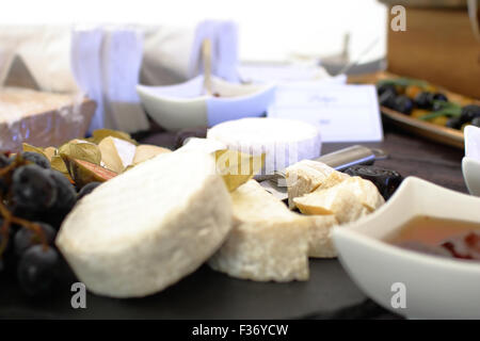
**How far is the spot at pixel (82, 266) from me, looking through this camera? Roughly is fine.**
It's 444 mm away.

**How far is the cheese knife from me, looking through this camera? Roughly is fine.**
It's 611 mm away.

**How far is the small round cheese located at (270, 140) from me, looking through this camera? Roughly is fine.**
It's 632 mm away.

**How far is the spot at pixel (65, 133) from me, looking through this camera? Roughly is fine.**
It's 724 mm away.

